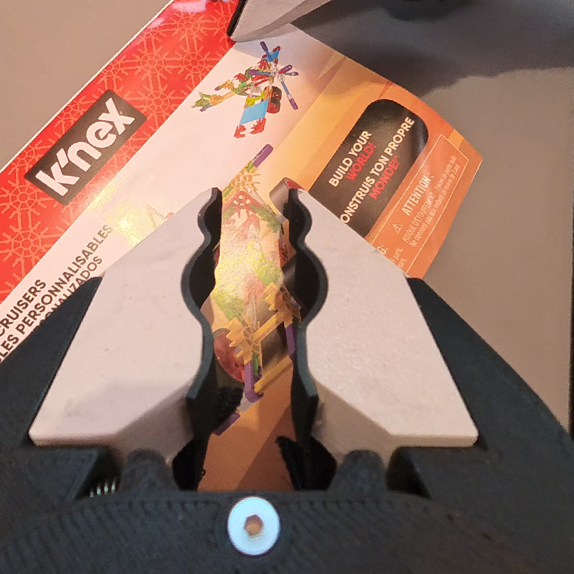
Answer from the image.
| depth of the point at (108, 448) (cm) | 6.4 |
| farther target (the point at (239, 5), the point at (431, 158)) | point at (431, 158) |
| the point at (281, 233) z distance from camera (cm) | 15.3 |
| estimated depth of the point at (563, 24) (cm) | 19.6 |
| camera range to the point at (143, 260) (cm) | 9.7 |
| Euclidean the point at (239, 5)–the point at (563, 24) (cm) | 16.1 |
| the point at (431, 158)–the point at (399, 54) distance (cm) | 5.1 |
